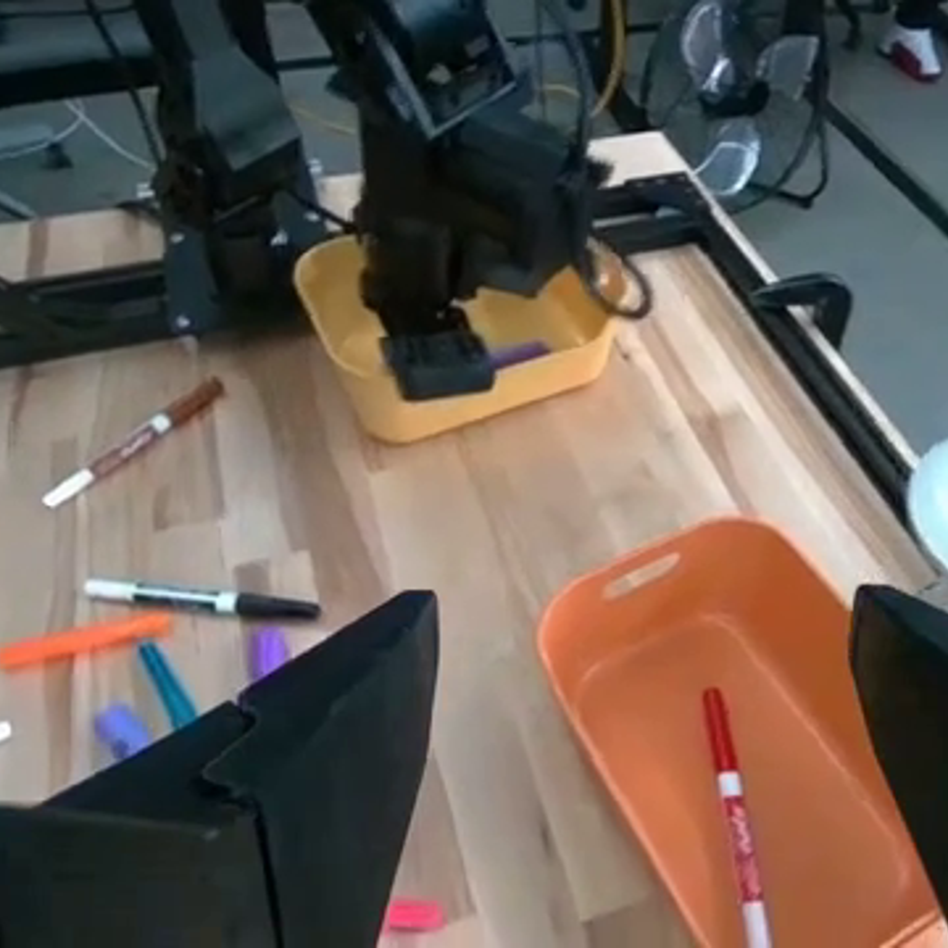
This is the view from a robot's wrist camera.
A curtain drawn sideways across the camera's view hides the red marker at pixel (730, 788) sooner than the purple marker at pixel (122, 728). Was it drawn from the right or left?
right
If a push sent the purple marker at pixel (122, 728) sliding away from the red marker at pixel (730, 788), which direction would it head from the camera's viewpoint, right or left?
left
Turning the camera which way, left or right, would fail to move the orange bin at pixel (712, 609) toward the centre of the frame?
left
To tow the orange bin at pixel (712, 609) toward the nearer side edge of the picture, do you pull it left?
no
